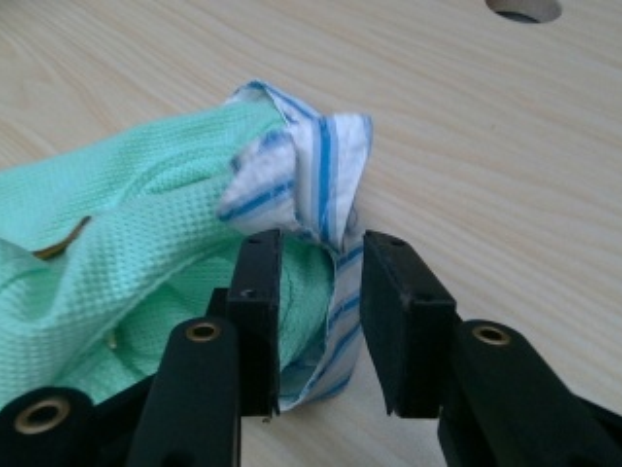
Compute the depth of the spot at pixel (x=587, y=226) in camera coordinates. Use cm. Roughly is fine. Estimated at 19 cm.
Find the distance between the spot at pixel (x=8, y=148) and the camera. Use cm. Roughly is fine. Close to 21 cm.
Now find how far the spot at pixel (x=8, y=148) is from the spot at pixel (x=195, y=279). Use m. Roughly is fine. Around 0.14 m, point to point.
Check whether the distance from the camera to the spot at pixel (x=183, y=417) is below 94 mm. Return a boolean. True
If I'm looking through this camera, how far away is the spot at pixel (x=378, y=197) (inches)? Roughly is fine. Its depth is about 8 in.
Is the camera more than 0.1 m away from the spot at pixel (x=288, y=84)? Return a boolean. True
